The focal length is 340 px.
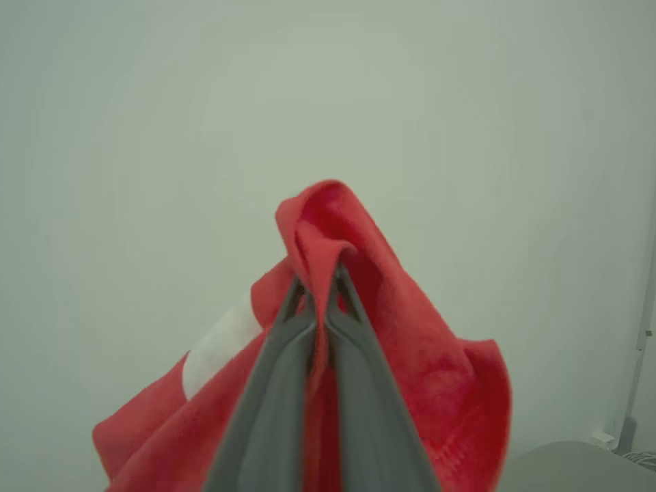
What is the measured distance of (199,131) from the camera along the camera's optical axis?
376mm

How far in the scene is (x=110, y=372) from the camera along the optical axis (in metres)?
0.411

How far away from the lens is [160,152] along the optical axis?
370 mm

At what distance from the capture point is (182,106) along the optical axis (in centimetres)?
36.6

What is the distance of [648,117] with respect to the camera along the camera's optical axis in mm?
677

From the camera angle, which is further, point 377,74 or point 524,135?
point 524,135

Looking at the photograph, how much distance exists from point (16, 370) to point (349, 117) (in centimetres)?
50.0

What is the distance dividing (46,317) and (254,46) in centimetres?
39.5

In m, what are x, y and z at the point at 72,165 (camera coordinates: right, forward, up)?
(-0.279, 0.349, 0.088)

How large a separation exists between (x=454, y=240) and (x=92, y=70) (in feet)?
1.759

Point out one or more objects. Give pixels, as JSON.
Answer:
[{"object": "red garment", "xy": [412, 321]}]

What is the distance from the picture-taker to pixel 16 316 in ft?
1.163

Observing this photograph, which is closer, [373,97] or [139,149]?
[139,149]

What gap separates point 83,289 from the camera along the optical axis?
0.380 m

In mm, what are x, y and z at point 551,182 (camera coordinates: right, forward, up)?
(394, 609, 113)

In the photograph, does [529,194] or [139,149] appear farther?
[529,194]

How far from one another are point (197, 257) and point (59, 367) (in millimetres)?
215

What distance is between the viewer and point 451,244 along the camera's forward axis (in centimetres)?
56.0
